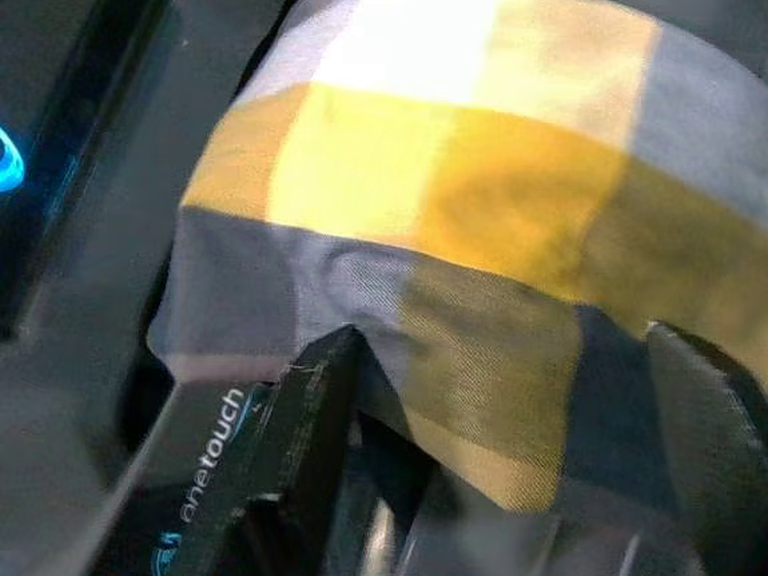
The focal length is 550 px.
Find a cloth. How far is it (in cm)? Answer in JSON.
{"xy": [497, 178], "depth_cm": 10.3}
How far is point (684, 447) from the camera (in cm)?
9.3
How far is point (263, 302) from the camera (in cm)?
12.2
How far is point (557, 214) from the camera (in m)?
0.10
